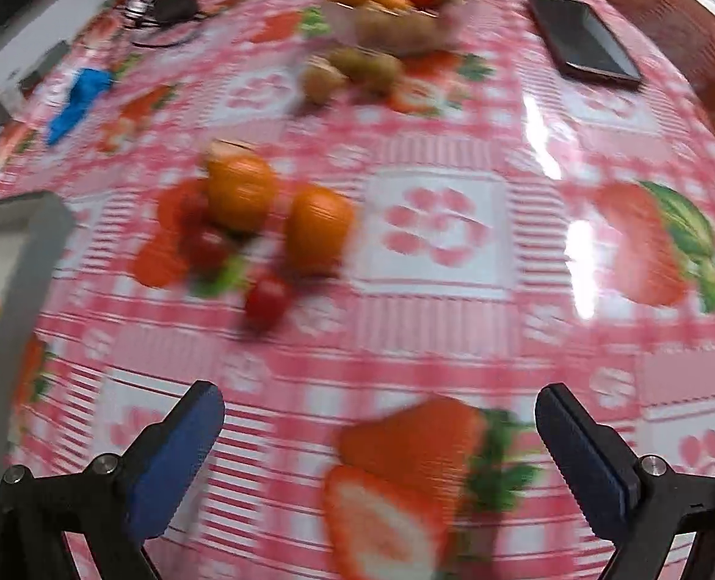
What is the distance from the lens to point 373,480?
0.411 ft

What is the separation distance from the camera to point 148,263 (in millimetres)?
186

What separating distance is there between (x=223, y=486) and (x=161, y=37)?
19.64 inches

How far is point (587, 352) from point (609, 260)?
0.156 feet

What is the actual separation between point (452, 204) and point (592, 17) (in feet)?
0.929

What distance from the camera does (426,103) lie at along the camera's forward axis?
20.7cm

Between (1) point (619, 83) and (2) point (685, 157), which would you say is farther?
(1) point (619, 83)

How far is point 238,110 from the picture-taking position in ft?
0.766

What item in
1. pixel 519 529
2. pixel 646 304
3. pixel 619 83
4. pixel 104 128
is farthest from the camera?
pixel 104 128

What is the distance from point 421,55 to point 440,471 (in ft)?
0.853

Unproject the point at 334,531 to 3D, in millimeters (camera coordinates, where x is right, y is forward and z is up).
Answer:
(-9, 119, -90)

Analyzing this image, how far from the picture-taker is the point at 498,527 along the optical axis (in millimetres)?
110

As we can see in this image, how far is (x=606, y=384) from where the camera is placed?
125 mm

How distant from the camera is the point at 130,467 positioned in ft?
0.215

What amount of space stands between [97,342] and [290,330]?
0.117m

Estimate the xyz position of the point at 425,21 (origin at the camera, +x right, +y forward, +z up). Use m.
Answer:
(0.043, 0.199, 0.176)

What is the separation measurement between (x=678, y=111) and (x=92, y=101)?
1.824ft

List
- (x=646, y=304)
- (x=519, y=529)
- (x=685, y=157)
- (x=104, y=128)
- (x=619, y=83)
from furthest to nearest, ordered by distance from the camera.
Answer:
(x=104, y=128) → (x=619, y=83) → (x=685, y=157) → (x=646, y=304) → (x=519, y=529)

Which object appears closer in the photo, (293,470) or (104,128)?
(293,470)

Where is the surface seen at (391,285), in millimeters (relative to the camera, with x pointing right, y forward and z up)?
(14, 158, 2)

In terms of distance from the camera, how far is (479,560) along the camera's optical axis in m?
0.106

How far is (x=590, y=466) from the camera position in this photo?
0.071 metres
